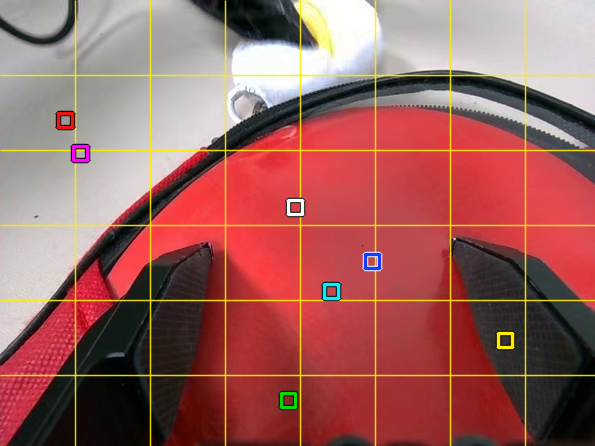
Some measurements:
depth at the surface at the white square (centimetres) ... 10.9
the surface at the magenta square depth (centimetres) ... 15.4
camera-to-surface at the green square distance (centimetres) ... 8.4
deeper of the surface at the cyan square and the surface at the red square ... surface at the red square
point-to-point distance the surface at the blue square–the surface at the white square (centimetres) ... 2.7
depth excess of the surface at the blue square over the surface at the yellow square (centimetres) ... 2.4
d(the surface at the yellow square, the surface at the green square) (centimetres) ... 4.9
